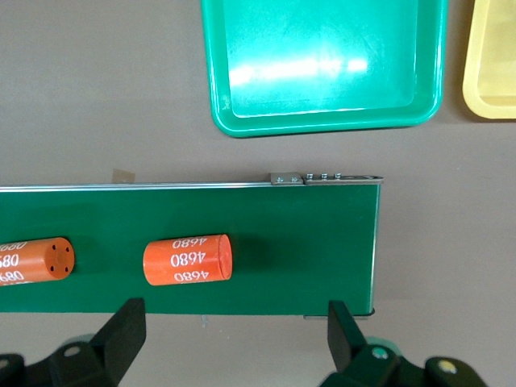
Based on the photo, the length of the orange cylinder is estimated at 3.5 in.
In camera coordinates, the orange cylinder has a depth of 11.8 in.
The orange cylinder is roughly 1.7 in across.
